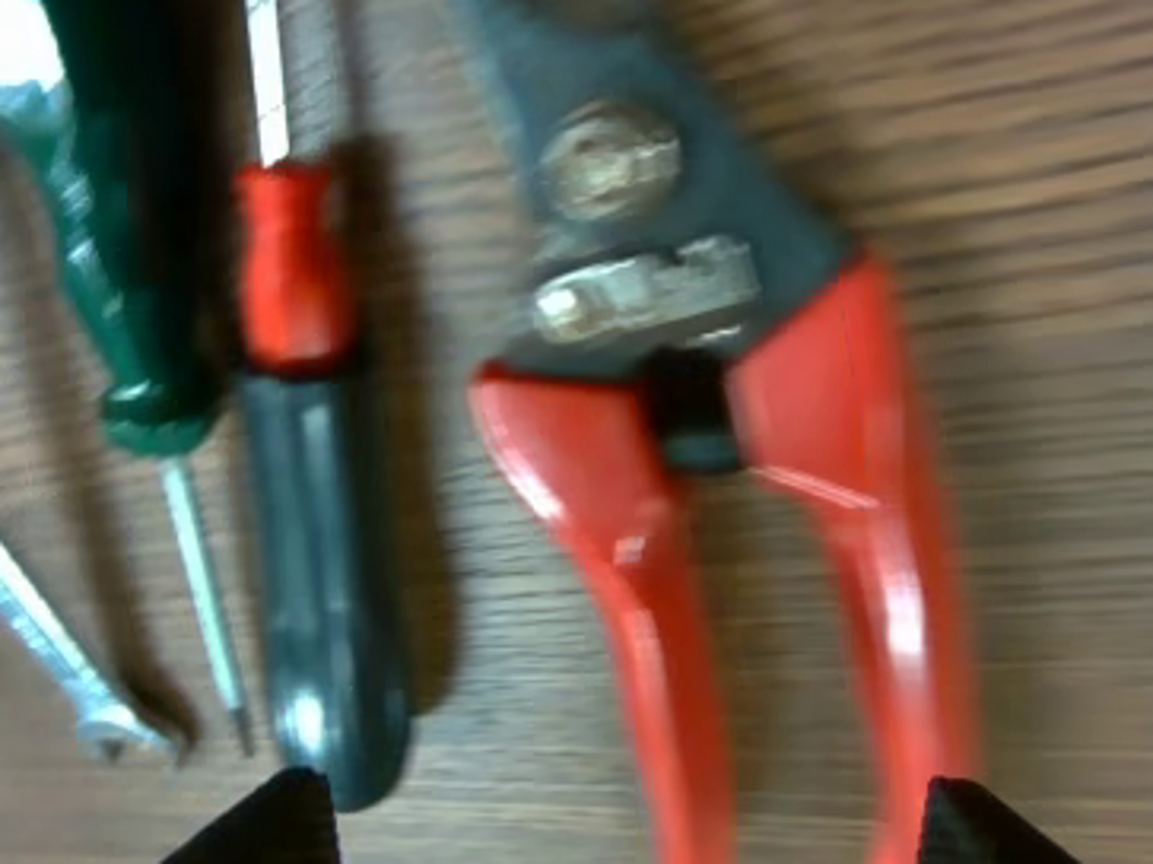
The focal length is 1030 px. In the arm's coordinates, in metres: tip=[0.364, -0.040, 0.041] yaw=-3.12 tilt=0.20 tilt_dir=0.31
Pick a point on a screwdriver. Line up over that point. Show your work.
Screwdriver: at (335, 655)
Where the gripper would land: (688, 578)
Gap right in the image ≈ -0.049 m
Gap up in the image ≈ -0.019 m
Image right, in the arm's axes = (cos(yaw), sin(yaw)) = (cos(-3.12), sin(-3.12)) = (-1.000, -0.022)
Image up, in the arm's axes = (-sin(yaw), cos(yaw)) = (0.022, -1.000)
Move = gap right × image right + gap up × image up = -0.049 × (-1.000, -0.022) + (-0.019) × (0.022, -1.000) = (0.049, 0.020) m
Goal = tip + move = (0.364, -0.040) + (0.049, 0.020) = (0.413, -0.020) m
Length of the move = √(0.049² + 0.020²) = 0.053 m
Lined up before the move (within 0.02 m)? 0.053 ≥ 0.02, so no
